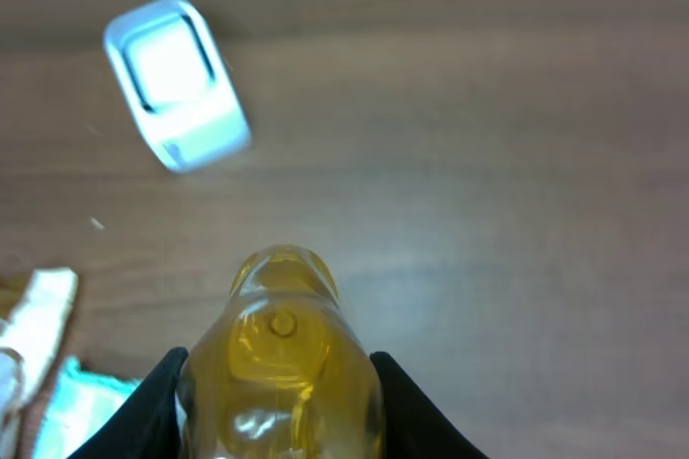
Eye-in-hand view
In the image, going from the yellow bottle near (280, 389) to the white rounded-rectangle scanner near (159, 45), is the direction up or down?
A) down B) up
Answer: B) up
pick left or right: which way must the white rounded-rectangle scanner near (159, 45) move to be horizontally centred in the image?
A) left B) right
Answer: B) right
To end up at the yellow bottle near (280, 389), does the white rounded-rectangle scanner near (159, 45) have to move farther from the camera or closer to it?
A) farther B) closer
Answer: B) closer
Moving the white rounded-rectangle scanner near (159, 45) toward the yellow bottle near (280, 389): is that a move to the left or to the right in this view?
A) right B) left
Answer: A) right
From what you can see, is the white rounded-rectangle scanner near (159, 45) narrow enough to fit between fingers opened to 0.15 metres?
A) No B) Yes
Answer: B) Yes
